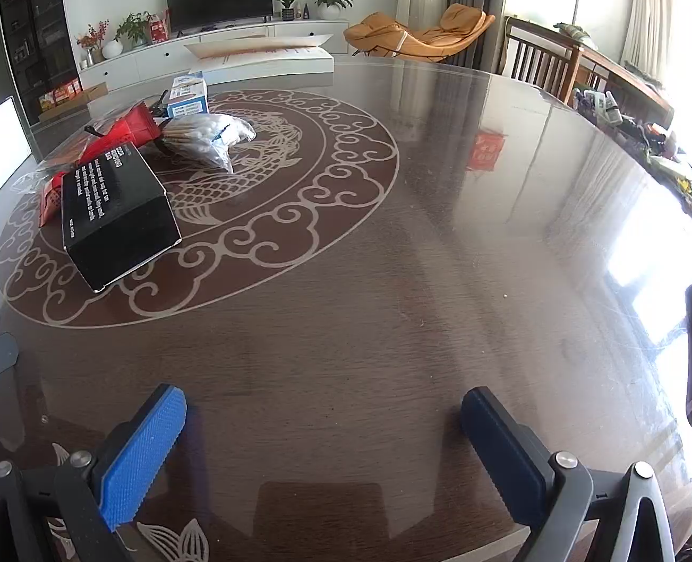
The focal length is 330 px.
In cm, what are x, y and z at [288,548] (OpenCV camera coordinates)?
(-1.7, 8.9, 8.1)

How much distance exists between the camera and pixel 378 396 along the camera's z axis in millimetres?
120

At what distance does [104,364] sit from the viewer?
0.381 feet

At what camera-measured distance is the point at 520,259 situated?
0.575 feet

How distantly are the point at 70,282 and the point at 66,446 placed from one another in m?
0.102

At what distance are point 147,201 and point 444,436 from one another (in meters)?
0.167

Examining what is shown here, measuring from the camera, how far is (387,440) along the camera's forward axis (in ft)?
0.357

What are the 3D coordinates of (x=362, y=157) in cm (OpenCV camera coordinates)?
(1.3, -9.3, 23.4)

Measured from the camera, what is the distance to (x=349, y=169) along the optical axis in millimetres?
221

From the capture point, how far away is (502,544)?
8.1cm

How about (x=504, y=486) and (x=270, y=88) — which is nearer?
(x=504, y=486)

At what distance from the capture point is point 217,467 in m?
0.097

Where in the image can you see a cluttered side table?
(634,110)

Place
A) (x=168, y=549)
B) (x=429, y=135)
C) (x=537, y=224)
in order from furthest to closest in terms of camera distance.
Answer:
(x=429, y=135), (x=537, y=224), (x=168, y=549)

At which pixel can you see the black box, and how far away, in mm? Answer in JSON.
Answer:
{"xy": [116, 211], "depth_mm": 129}

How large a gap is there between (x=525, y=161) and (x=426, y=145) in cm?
10.4

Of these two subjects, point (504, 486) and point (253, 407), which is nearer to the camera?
point (504, 486)

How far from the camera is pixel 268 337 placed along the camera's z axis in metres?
0.133

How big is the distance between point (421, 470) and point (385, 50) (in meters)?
2.111
